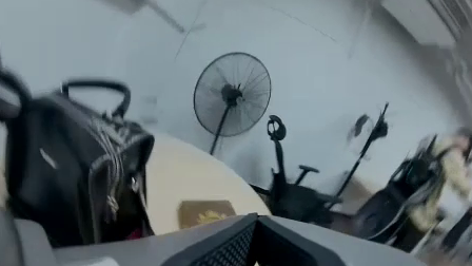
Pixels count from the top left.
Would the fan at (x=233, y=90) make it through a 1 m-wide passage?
yes
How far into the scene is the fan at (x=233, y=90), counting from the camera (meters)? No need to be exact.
1.38 m
